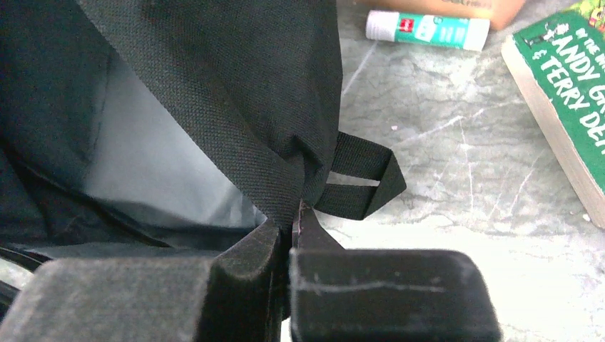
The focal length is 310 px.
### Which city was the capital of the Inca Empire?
Cusco

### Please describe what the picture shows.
Dark gripper jaws are at the edge of a black fabric item with a loop of strap, with a small teal and white tube and part of a green book nearby.

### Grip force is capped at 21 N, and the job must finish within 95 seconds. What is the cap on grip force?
21 N

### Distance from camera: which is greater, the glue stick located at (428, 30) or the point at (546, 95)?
the glue stick located at (428, 30)

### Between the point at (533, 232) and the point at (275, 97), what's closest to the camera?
the point at (275, 97)

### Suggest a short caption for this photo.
Gripper at a black fabric item

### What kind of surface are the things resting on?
They are on a grey and white surface with a marbled pattern.

